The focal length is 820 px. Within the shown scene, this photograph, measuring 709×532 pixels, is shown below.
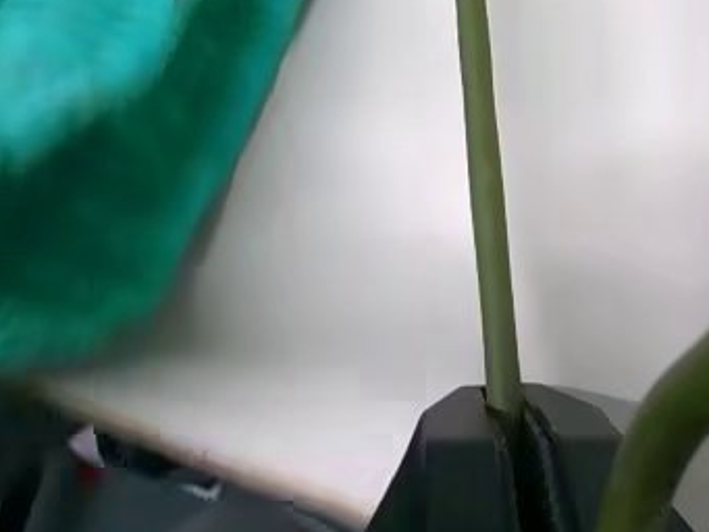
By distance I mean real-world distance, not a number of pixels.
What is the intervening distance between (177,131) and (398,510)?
3.03 inches

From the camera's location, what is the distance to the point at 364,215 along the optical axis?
0.119 metres

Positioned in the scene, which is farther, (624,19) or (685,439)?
(624,19)

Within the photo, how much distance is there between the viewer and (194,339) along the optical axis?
12.7 centimetres

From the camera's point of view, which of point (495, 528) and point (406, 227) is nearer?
point (495, 528)

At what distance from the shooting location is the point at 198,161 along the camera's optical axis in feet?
0.418

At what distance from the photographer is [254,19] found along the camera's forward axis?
126 millimetres

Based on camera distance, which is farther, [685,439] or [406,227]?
[406,227]

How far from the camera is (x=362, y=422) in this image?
11.4 cm

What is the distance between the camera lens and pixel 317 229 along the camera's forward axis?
0.122m

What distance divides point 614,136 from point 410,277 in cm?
3.3

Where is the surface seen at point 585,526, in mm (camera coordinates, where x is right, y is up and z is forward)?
(18, -21, 63)

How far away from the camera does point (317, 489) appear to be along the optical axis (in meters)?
0.116

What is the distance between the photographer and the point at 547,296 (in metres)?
0.104

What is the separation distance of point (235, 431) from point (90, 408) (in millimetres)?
26

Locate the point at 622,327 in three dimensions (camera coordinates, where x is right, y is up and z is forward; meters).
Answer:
(0.033, -0.008, 0.099)

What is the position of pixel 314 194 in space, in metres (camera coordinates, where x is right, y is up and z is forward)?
(-0.006, 0.010, 0.123)

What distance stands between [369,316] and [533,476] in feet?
0.150

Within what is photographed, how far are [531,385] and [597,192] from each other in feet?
0.097

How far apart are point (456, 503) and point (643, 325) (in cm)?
4.3

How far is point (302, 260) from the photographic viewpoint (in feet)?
0.399
